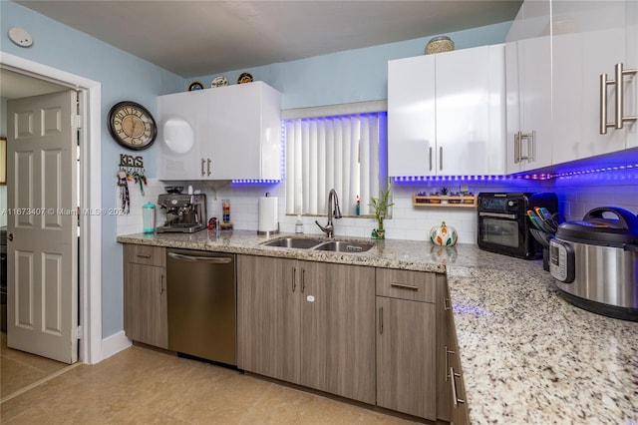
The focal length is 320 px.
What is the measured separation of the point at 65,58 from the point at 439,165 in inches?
107

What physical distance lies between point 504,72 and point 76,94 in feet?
9.87

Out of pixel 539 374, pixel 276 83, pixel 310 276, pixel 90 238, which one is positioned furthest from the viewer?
pixel 276 83

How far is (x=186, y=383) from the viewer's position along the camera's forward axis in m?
2.21

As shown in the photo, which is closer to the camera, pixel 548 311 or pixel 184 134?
pixel 548 311

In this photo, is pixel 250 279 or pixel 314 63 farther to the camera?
pixel 314 63

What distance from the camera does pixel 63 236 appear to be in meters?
2.46

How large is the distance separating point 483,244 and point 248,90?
6.93ft

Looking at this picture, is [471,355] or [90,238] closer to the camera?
[471,355]

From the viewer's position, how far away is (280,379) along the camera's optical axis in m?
2.14

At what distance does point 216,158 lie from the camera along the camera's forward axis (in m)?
2.74

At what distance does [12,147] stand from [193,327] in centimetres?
218

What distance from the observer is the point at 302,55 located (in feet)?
8.94

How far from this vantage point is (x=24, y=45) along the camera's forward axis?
6.70 ft

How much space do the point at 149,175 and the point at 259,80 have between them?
4.42 ft

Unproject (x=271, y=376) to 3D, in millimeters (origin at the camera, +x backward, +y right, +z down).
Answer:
(-2137, -317, 1099)

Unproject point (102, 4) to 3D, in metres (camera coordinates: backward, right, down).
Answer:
(-2.02, -1.38, -1.32)

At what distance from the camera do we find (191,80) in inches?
127

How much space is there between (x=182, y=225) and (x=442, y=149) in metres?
2.23

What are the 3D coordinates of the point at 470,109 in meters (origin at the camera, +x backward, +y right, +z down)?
(-2.01, 0.95, -0.65)

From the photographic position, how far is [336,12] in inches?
82.4

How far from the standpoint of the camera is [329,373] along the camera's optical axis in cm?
197

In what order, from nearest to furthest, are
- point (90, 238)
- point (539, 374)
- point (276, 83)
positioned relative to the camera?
point (539, 374), point (90, 238), point (276, 83)
